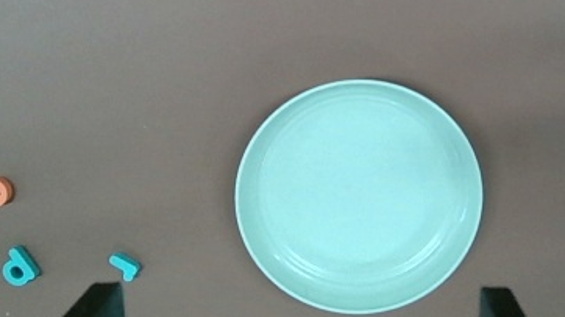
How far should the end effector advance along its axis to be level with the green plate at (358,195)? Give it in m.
0.334 m
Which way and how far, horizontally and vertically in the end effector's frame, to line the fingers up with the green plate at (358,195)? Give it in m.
Right 0.023 m, down 0.076 m
